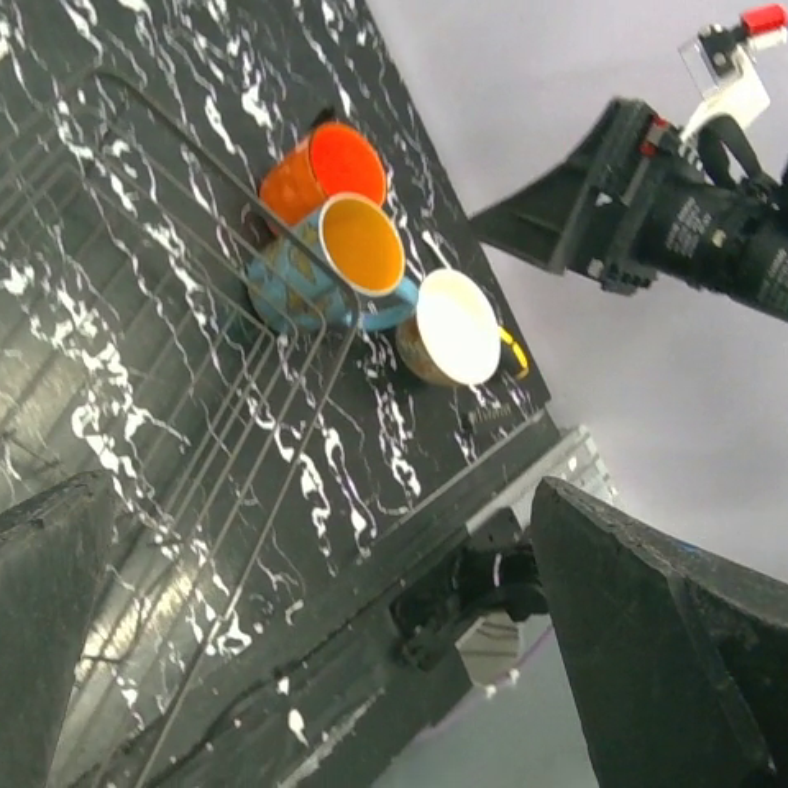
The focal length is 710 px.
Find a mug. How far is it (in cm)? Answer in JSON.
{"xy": [301, 299], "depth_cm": 57.5}
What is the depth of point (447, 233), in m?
0.811
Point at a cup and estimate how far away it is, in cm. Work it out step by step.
Location: (330, 168)
Edge pixels: (259, 186), (380, 156)
Span in the image = √((380 - 259)² + (186 - 156)²) = 125 px
Physical span ≈ 11.1 cm
Distance from the camera = focal length × physical span / span in the image = 710 × 11.1 / 125 = 63.0 cm
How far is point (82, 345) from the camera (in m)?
0.519
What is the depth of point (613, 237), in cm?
40.8
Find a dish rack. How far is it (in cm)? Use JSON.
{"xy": [45, 348], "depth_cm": 50.2}
